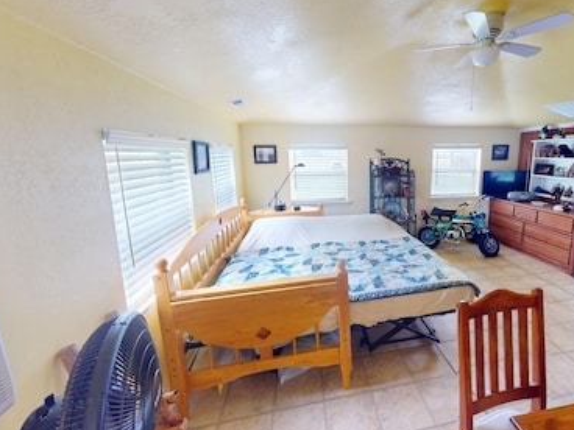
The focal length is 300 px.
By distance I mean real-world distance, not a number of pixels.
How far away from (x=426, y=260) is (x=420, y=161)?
2.80m

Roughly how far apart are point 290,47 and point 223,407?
92.5 inches

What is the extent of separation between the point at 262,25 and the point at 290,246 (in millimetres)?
2175

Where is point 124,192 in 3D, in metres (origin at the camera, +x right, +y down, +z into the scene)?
(-0.84, -0.14, 1.96)

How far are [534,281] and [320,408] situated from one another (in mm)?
3045

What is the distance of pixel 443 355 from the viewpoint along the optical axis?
2.21 m

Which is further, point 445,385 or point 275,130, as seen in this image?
point 275,130

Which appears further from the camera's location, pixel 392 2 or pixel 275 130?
pixel 275 130

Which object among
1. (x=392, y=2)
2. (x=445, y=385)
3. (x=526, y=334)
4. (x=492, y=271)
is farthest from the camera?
(x=492, y=271)

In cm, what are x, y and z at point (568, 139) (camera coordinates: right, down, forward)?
(411, -110, 342)

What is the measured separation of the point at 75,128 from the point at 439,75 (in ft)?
9.03

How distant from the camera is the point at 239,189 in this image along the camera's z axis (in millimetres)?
4662

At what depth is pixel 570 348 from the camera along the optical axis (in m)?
2.01

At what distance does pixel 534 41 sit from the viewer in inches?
71.1

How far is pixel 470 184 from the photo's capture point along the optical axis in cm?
475

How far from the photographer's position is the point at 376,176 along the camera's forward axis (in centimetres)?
464

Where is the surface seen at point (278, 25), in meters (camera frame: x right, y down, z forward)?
(-0.01, -1.00, 1.57)

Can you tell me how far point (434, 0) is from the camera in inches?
55.2

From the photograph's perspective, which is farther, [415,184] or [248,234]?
[415,184]

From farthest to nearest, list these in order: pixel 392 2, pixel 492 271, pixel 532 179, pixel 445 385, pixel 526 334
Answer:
1. pixel 532 179
2. pixel 492 271
3. pixel 445 385
4. pixel 392 2
5. pixel 526 334

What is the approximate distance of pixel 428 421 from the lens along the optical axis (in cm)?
173

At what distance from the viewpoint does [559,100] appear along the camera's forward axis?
2.72 meters

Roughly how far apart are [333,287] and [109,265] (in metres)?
1.19
